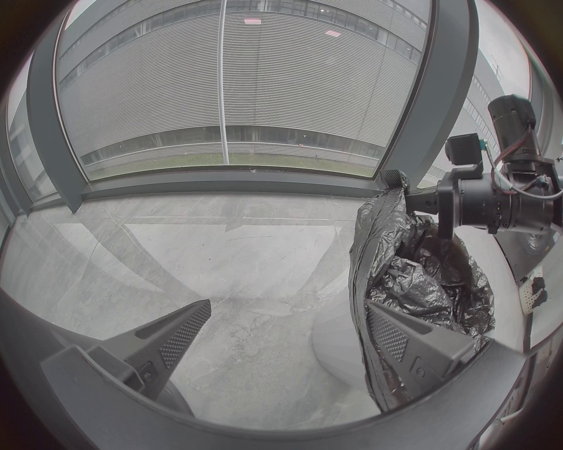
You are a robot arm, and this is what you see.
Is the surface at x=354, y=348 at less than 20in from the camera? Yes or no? Yes
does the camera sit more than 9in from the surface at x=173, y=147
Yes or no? Yes
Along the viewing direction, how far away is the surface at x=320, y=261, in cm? 36.7
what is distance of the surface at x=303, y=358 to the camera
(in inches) 9.0
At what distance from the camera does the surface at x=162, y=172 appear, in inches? 17.9
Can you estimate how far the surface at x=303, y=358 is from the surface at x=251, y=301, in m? 0.153
